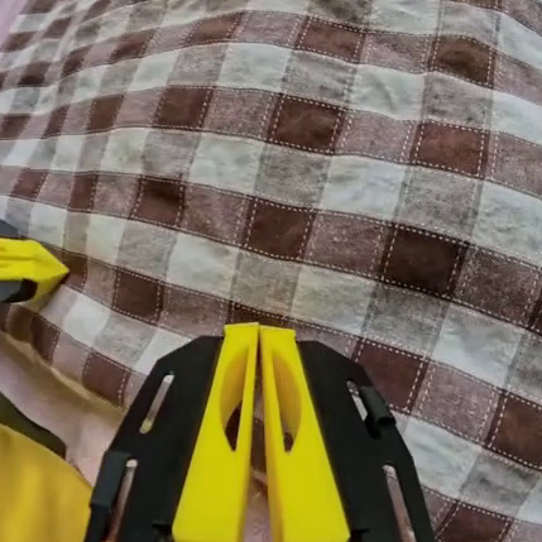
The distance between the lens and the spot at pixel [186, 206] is 0.177 m.
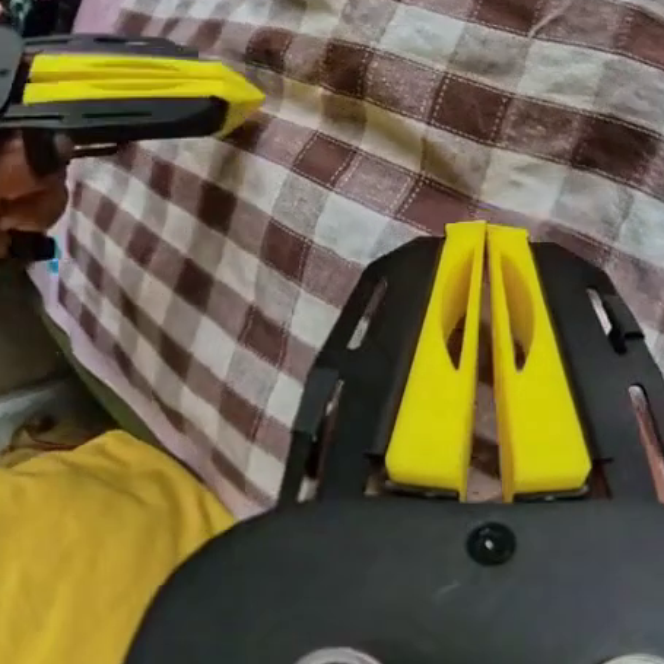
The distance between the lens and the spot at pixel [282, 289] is 0.236 m.
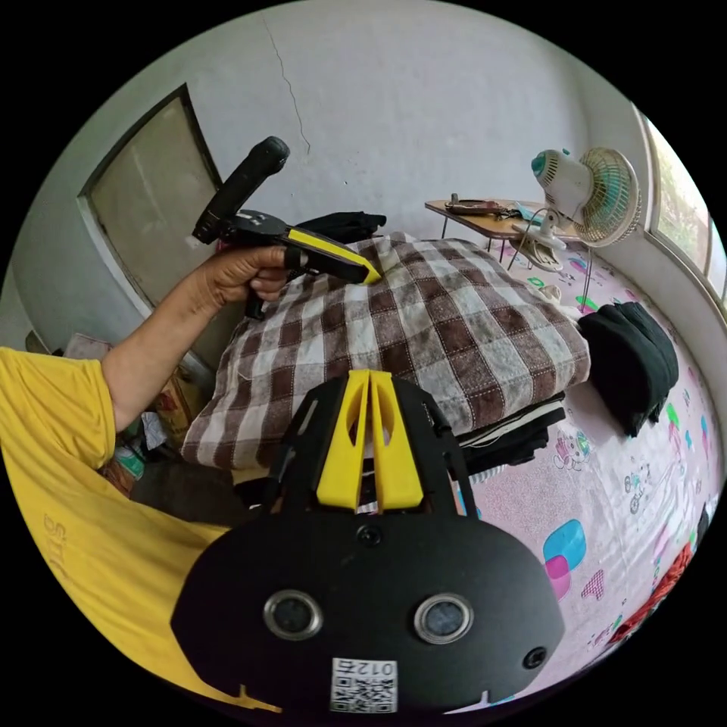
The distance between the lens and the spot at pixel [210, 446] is 0.180 m.
